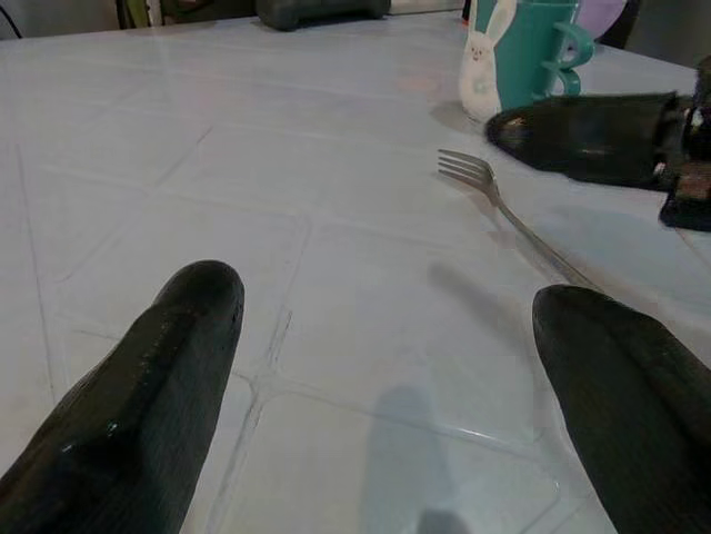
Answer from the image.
- Estimate depth: point (362, 180). A rough figure will do.
- Looks like 30 centimetres.
- the depth at point (252, 398)? A rough figure will do.
- Its depth is about 17 centimetres.
- How far is point (526, 112) from where the picture was taken? A rough figure will do.
- Depth: 18 centimetres.
- Not the pixel distance, the real one: how far is point (468, 289) from point (252, 398)? A rough figure will do.
- Around 11 centimetres.
- What's the distance from my viewpoint to point (257, 227)? A rough figure will do.
- Depth: 25 centimetres.
- Which of these two is further from the camera: point (201, 66), point (468, 289)?
- My answer is point (201, 66).
